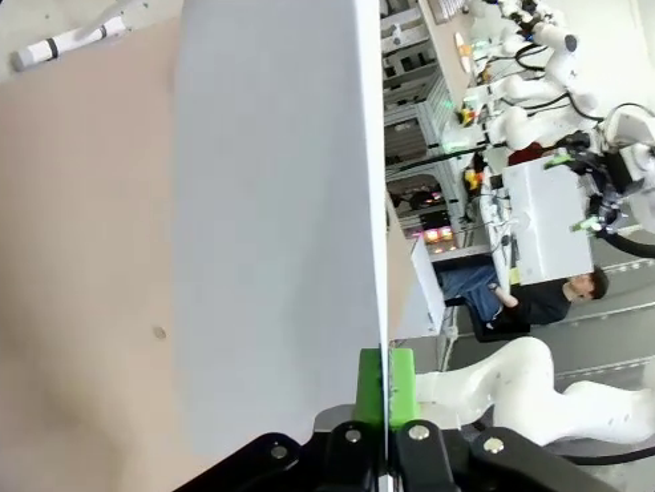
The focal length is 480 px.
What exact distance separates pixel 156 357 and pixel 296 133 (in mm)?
278

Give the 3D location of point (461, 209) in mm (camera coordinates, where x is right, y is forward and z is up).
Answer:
(664, 2313, 179)

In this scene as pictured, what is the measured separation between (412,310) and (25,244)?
216.1 centimetres

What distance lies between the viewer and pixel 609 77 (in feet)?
14.35

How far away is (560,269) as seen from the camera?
7.107 feet

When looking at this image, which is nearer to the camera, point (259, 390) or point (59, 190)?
point (259, 390)

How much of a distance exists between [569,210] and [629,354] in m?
2.02

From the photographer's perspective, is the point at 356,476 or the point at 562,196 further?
the point at 562,196

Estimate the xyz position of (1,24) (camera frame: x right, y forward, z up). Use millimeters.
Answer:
(-928, 1025, 601)

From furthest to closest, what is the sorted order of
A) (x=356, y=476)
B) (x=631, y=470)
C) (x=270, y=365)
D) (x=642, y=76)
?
1. (x=642, y=76)
2. (x=631, y=470)
3. (x=270, y=365)
4. (x=356, y=476)

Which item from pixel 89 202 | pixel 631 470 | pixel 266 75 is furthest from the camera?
pixel 631 470

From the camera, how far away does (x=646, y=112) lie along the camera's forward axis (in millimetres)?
574

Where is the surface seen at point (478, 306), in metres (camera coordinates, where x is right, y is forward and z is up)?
(0.925, 2.837, -0.377)

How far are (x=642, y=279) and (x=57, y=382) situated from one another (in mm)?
4730

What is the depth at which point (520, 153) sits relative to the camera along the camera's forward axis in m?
2.25

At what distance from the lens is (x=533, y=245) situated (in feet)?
7.37

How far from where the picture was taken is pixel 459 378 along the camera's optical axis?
2.915 ft

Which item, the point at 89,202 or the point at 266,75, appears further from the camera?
the point at 89,202

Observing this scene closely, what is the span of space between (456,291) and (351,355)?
2657 millimetres

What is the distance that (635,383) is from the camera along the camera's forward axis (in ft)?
10.05

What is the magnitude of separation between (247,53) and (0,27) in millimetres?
1332

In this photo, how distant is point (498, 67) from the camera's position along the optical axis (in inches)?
153.35

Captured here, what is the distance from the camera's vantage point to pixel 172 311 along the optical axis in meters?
0.41
